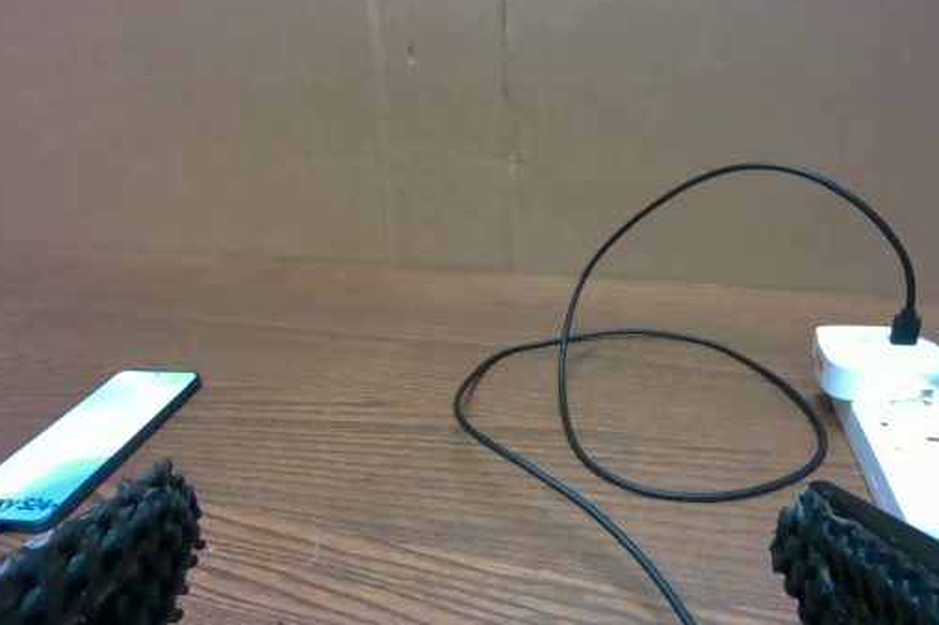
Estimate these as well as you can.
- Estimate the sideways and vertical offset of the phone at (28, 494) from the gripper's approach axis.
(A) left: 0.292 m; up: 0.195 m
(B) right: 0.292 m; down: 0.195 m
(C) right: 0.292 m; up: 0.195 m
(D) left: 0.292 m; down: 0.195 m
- (D) left: 0.292 m; down: 0.195 m
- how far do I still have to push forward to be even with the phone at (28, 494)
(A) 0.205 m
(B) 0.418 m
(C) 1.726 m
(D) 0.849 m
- (A) 0.205 m
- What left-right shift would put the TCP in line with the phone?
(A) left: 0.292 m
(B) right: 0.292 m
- (A) left: 0.292 m
